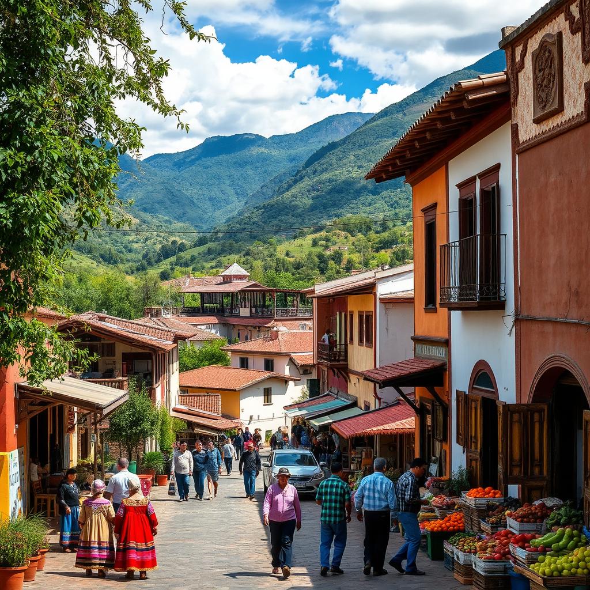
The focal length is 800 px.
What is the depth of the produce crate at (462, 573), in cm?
1050.0
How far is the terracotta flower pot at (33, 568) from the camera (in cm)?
1144.5
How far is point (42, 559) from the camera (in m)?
12.195
